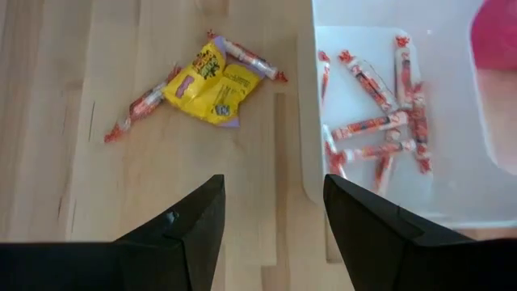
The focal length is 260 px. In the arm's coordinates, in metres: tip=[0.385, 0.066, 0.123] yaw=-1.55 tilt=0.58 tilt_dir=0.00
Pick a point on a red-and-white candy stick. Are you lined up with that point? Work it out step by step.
Red-and-white candy stick: at (386, 122)
Where the gripper would land: (267, 196)
Gap right in the picture ≈ 0.105 m
Gap up in the picture ≈ 0.064 m
Picture right, in the arm's axes = (cos(yaw), sin(yaw)) = (cos(-1.55), sin(-1.55)) = (0.021, -1.000)
Picture up, in the arm's axes = (-sin(yaw), cos(yaw)) = (1.000, 0.021)
Move = gap right × picture right + gap up × picture up = 0.105 × (0.021, -1.000) + 0.064 × (1.000, 0.021) = (0.066, -0.104) m
Target = tip + move = (0.385, 0.066) + (0.066, -0.104) = (0.451, -0.038) m
Length of the move = √(0.066² + (-0.104)²) = 0.123 m
Lined up (within 0.02 m)? 0.123 ≥ 0.02, so no
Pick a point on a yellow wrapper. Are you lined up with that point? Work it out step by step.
Yellow wrapper: at (208, 88)
Where the gripper would land: (267, 196)
Gap right in the picture ≈ -0.051 m
Gap up in the picture ≈ 0.090 m
Picture right, in the arm's axes = (cos(yaw), sin(yaw)) = (cos(-1.55), sin(-1.55)) = (0.021, -1.000)
Picture up, in the arm's axes = (-sin(yaw), cos(yaw)) = (1.000, 0.021)
Move = gap right × picture right + gap up × picture up = -0.051 × (0.021, -1.000) + 0.090 × (1.000, 0.021) = (0.089, 0.053) m
Target = tip + move = (0.385, 0.066) + (0.089, 0.053) = (0.474, 0.119) m
Length of the move = √(0.089² + 0.053²) = 0.104 m
Lined up (within 0.02 m)? 0.104 ≥ 0.02, so no
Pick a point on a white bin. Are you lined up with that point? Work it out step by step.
White bin: at (465, 198)
Where the gripper would land: (267, 196)
Gap right in the picture ≈ 0.148 m
Gap up in the picture ≈ -0.002 m
Picture right, in the arm's axes = (cos(yaw), sin(yaw)) = (cos(-1.55), sin(-1.55)) = (0.021, -1.000)
Picture up, in the arm's axes = (-sin(yaw), cos(yaw)) = (1.000, 0.021)
Move = gap right × picture right + gap up × picture up = 0.148 × (0.021, -1.000) + (-0.002) × (1.000, 0.021) = (0.001, -0.148) m
Target = tip + move = (0.385, 0.066) + (0.001, -0.148) = (0.386, -0.082) m
Length of the move = √(0.001² + (-0.148)²) = 0.148 m
Lined up (within 0.02 m)? 0.148 ≥ 0.02, so no
